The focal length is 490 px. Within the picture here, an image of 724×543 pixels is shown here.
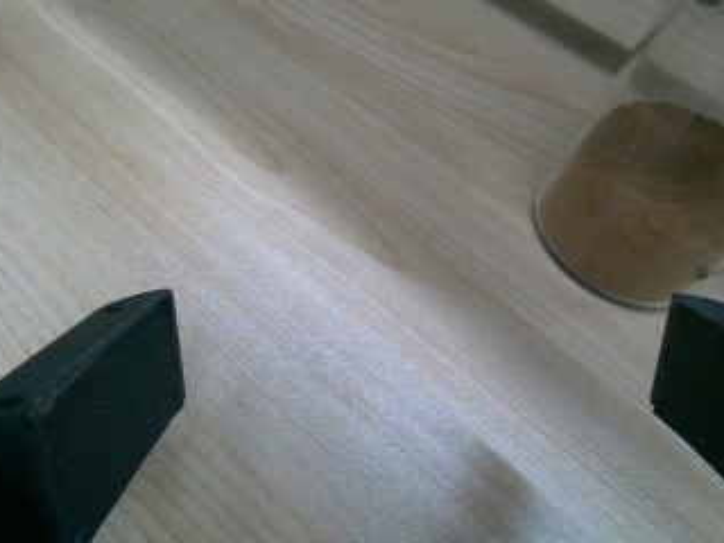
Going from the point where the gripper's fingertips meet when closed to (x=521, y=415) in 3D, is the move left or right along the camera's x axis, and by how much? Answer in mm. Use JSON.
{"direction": "right", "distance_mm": 28}

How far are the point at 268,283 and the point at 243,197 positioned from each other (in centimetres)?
3.1

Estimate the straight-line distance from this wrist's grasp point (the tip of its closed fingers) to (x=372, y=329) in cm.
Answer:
1.8

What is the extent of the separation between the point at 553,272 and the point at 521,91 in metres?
0.101

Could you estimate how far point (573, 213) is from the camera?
14.5 centimetres

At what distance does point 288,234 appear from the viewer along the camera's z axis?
0.138 m

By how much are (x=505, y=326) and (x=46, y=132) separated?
14.1cm

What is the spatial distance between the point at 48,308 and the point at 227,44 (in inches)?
4.84

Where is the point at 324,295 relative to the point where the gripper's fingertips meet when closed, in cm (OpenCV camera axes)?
(-2.1, 0.0, 1.7)

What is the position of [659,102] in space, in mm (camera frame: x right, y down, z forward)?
(72, -41, 116)

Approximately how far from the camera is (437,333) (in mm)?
129

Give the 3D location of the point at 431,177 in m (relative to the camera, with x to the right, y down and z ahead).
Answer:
(0.023, -0.032, 0.166)

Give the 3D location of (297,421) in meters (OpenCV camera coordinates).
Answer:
(-0.014, 0.033, 0.107)

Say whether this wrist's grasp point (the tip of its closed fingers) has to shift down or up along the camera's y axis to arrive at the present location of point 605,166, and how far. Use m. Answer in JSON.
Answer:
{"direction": "up", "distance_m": 0.036}

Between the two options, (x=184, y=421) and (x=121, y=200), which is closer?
(x=184, y=421)

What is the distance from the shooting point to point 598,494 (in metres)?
0.112

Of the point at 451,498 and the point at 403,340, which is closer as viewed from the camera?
the point at 451,498

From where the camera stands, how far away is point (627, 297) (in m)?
0.147

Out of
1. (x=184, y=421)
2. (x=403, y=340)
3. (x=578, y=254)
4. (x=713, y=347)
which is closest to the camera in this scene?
(x=713, y=347)

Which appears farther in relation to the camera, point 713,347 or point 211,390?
point 211,390

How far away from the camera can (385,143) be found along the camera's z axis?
17.2 centimetres

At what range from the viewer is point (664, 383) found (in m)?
0.087

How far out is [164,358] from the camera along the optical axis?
0.079m

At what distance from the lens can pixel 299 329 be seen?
4.77 inches

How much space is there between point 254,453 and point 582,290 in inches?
4.22

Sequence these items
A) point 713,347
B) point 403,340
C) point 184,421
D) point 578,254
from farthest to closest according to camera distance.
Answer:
point 578,254 → point 403,340 → point 184,421 → point 713,347

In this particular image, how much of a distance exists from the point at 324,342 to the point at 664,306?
0.108 metres
